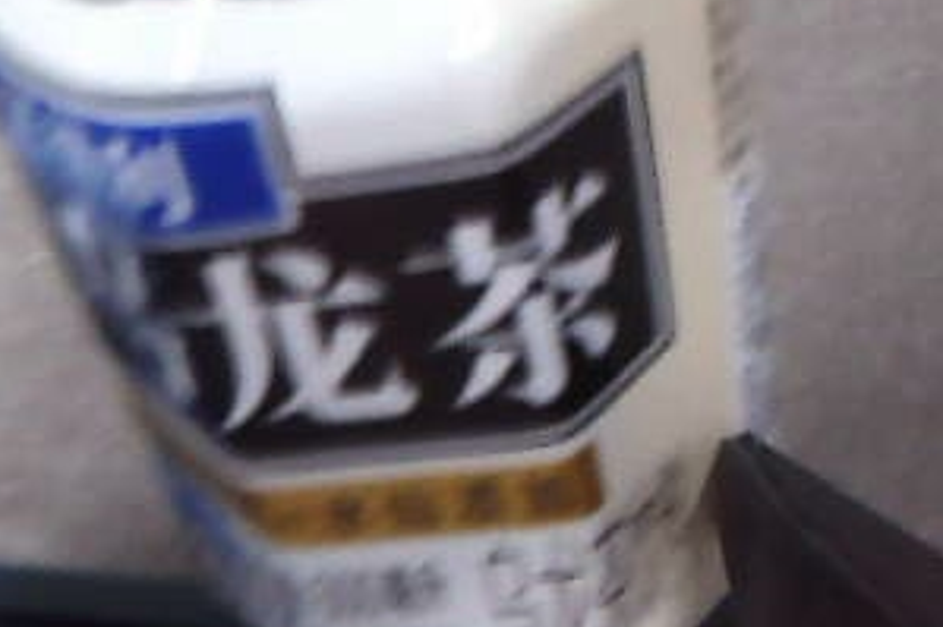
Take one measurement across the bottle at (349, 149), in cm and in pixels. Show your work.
Actual span ~ 5.4 cm
Edges: (26, 168), (744, 127)
Span in pixels = sqrt((744 - 26)**2 + (168 - 127)**2) = 719 px
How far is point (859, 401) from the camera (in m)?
0.262
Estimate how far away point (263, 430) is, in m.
0.113
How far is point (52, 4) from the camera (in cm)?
10.0
